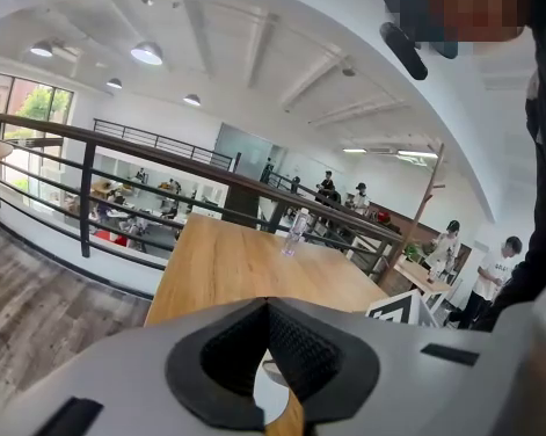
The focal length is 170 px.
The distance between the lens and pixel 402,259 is 139 cm.
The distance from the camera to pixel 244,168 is 670 cm.
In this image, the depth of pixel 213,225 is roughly 76 cm.
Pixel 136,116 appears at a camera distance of 464 cm.
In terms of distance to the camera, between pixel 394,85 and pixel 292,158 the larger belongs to pixel 292,158.
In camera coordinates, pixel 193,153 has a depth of 568 cm.
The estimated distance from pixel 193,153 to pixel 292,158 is 366 cm.
